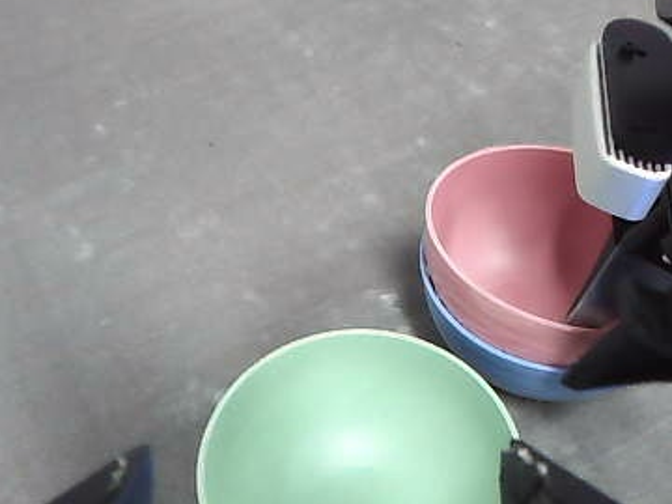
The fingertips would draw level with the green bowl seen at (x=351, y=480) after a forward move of 27 cm.
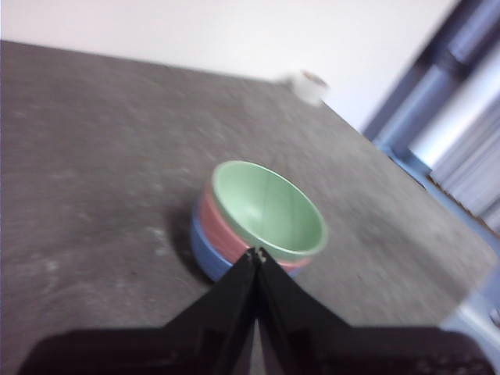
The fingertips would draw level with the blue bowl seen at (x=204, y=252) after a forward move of 21 cm.
